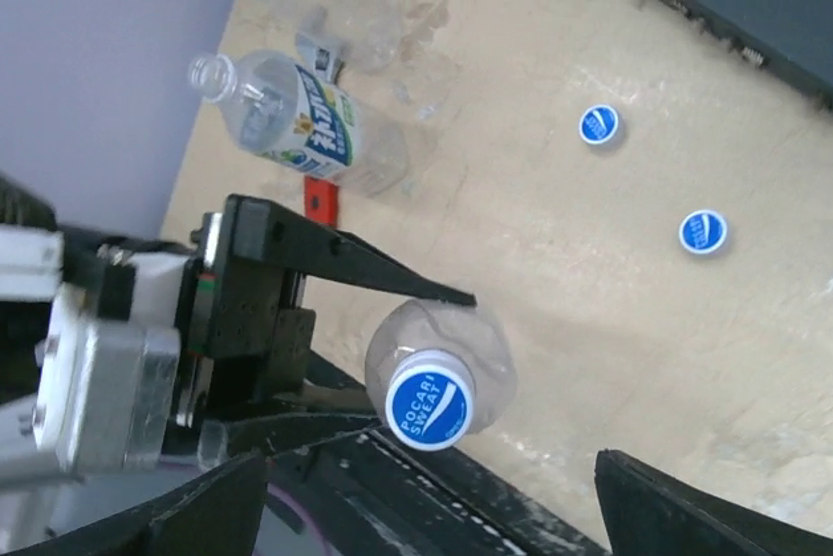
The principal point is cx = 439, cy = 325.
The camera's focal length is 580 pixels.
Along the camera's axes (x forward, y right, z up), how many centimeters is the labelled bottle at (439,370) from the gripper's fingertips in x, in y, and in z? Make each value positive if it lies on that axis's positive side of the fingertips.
(4.7, 0.2, 2.1)
